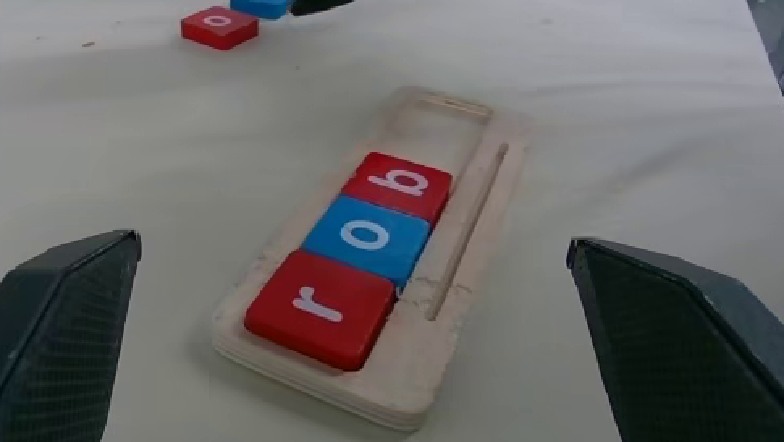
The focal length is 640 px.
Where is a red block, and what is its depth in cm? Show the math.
Pixel: (324, 310)
Endpoints: (266, 283), (379, 332)
Span in pixels = √((379 - 266)² + (332 - 283)²) = 123 px
Physical span ≈ 3.5 cm
Distance from the camera = focal length × physical span / span in pixels = 640 × 3.5 / 123 = 18.2 cm
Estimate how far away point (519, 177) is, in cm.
25.9
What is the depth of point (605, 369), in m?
0.093
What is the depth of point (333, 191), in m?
0.230
